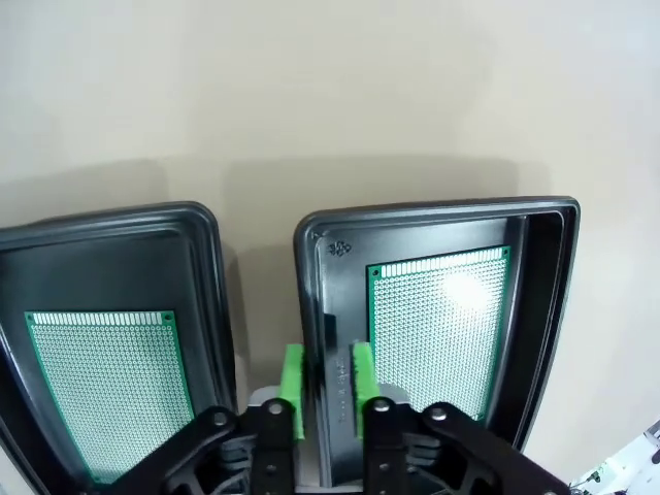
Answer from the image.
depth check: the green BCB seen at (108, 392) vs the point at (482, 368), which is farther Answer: The point at (482, 368)
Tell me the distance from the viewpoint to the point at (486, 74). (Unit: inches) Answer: About 6.1 in
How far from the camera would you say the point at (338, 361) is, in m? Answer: About 0.163 m
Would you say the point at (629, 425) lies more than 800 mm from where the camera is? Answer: Nope
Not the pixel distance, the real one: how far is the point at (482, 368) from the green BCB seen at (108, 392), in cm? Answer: About 20.3 cm
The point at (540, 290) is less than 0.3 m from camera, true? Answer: Yep
